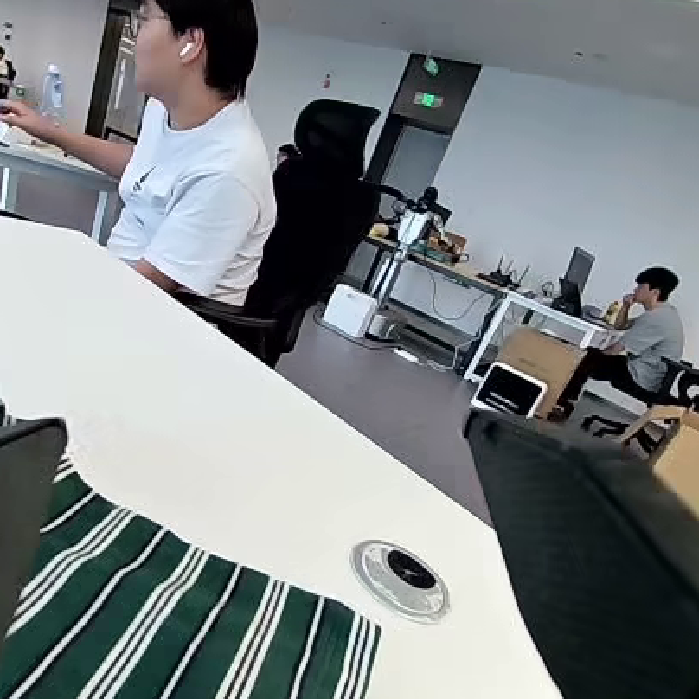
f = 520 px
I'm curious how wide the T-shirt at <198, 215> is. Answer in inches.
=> Just about 12.8in.
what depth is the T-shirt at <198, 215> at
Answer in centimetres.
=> I'd estimate 99.0cm.
